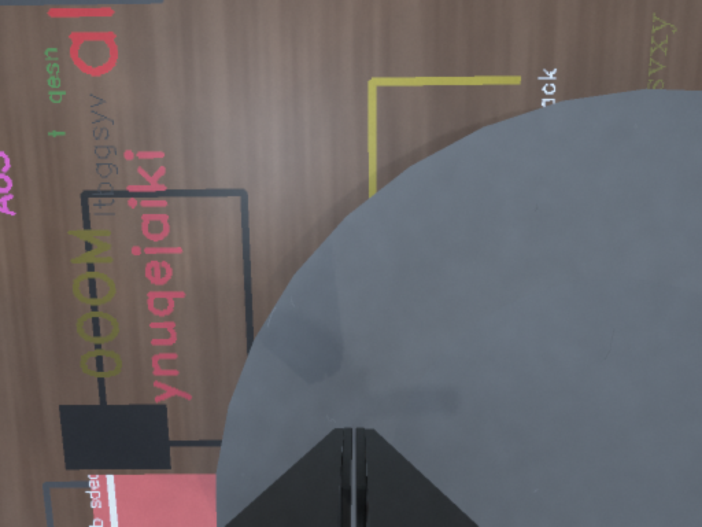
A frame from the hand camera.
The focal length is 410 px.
Is the separation between the plate at <505, 324> and the camera under 10 inches?
Yes.
10 inches — is point <125, 411> closer than that to the camera?
Yes.
What is the depth value of point <279, 395>? Answer in a sentence.
The photo places point <279, 395> at a depth of 4.8 inches.
Tell me: point <599, 169> or point <616, 516>, which is nearer the camera? Answer in a sentence.
For point <599, 169> versus point <616, 516>, closer to the camera is point <599, 169>.
point <229, 11> further than 7.8 inches from cam
No.
